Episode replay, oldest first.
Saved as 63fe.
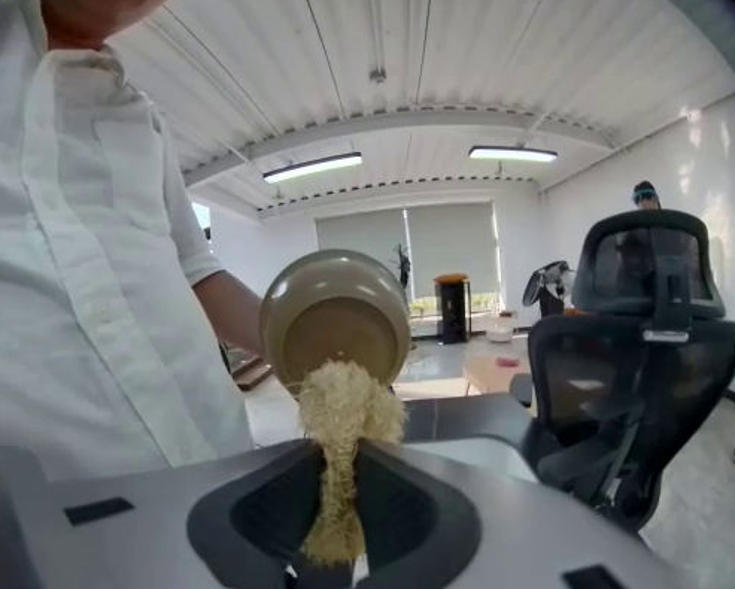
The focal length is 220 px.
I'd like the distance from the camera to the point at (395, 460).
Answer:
0.07 metres
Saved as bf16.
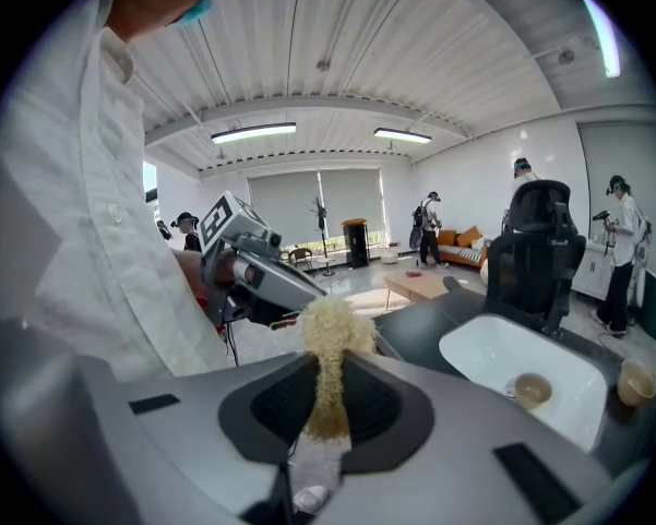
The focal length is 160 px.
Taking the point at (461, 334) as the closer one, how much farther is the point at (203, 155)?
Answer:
2.12 metres
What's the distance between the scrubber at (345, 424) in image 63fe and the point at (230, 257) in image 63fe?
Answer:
4.82 metres
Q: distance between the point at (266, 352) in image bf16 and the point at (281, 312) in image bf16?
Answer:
1.54 metres
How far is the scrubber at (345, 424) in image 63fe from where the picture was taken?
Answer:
0.09 metres
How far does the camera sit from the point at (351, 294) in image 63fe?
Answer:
0.11 metres
